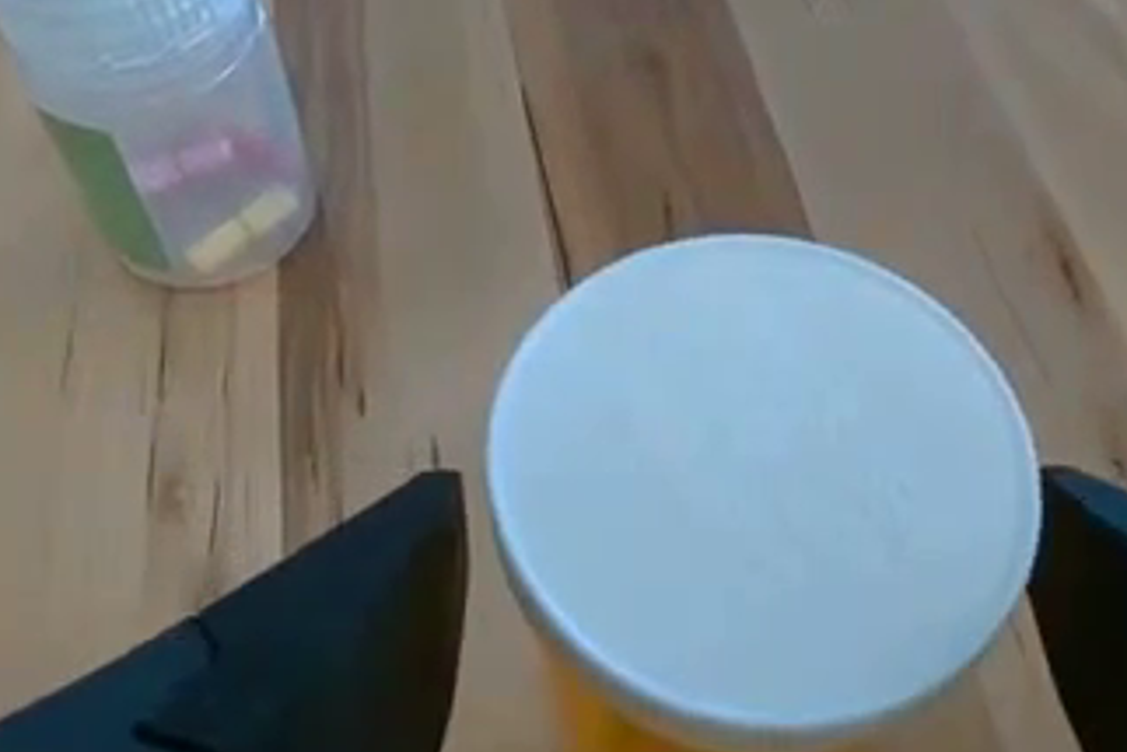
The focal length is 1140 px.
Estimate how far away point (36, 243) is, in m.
0.184
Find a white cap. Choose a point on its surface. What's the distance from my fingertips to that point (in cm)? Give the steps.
Where the fingertips would meet: at (763, 513), depth ≈ 10.9 cm
White cap: at (761, 459), depth ≈ 9.1 cm
Ahead = object depth - fingertip depth = 9.1 - 10.9 = -1.8 cm
Right of the fingertips ≈ -0.2 cm
Down from the fingertips ≈ -0.7 cm
Total distance = sqrt(ahead^2 + right^2 + down^2) = sqrt((-1.8)^2 + (-0.2)^2 + (-0.7)^2) = 1.9 cm
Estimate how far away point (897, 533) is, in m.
0.088
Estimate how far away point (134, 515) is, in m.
0.157
